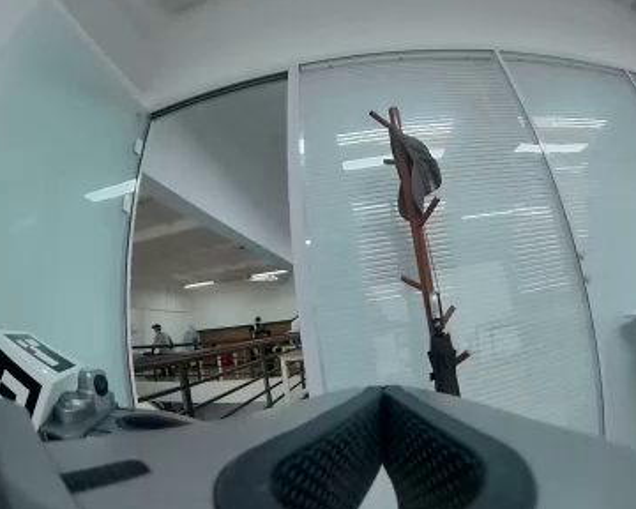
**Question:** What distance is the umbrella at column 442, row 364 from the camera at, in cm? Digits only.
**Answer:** 53.4

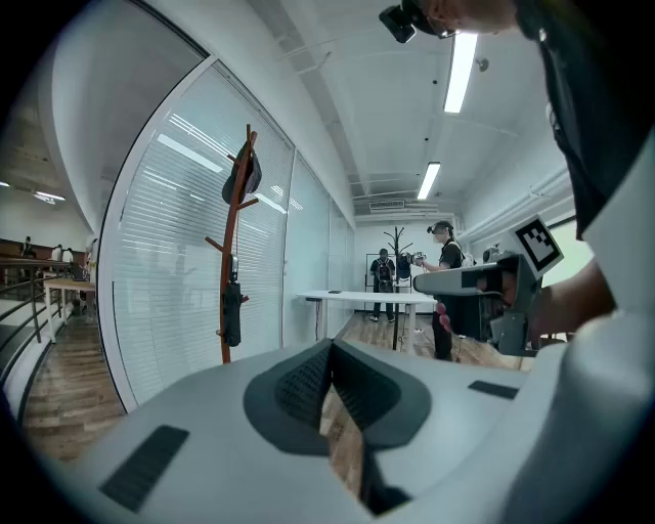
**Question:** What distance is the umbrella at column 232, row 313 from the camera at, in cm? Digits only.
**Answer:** 47.5

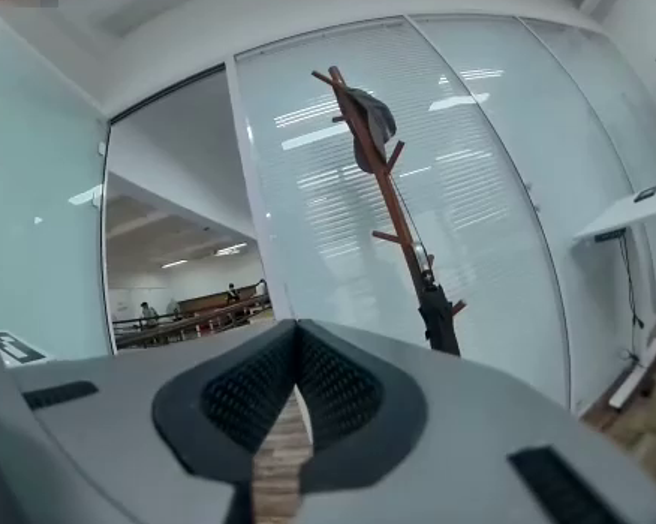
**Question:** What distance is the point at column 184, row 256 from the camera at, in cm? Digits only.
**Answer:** 322.3

